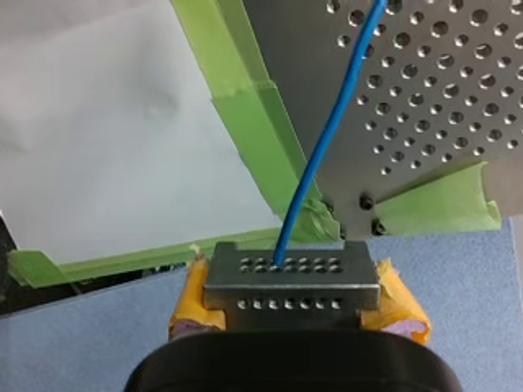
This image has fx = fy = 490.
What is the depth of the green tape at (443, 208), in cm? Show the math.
Physical span ~ 7.3 cm
Opposite edges: (385, 226), (484, 197)
Span in the image = sqrt((484 - 385)**2 + (226 - 197)**2) = 103 px
Depth = focal length * physical span / span in the image = 490 * 7.3 / 103 = 34.7 cm
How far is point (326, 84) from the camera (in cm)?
30.1
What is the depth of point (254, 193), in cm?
37.9
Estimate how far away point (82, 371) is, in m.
0.52
